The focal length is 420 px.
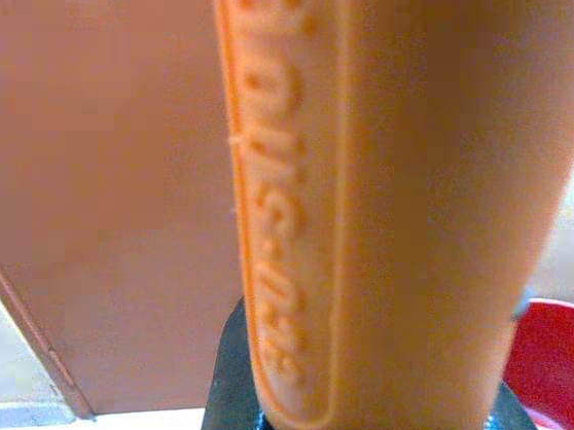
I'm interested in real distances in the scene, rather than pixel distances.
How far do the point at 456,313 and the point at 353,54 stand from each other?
3.5cm

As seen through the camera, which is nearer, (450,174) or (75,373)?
(450,174)

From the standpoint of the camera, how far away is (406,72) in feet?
0.14

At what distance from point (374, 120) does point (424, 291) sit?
2.2cm

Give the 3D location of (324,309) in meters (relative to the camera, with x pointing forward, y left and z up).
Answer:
(0.058, -0.005, -0.013)

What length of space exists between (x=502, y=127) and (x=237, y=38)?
33 millimetres

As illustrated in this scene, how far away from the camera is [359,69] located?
0.149 ft

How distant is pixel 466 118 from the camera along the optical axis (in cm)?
4.5

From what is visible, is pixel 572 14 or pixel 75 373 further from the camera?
pixel 75 373

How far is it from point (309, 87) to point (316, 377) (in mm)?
41

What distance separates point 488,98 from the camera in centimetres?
4.5

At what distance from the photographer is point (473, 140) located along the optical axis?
0.05m

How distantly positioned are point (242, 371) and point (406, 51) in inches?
2.29

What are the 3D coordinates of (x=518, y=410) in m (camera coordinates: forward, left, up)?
(0.069, -0.039, -0.033)

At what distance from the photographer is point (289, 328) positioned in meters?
0.06

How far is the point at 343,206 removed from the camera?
0.05m

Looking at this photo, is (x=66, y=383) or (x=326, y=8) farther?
(x=66, y=383)

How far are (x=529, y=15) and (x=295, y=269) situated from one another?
1.56 inches

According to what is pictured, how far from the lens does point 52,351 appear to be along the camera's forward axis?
2.980 ft

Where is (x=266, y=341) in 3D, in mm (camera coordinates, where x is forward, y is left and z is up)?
(67, 3, -20)

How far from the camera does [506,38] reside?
0.04m
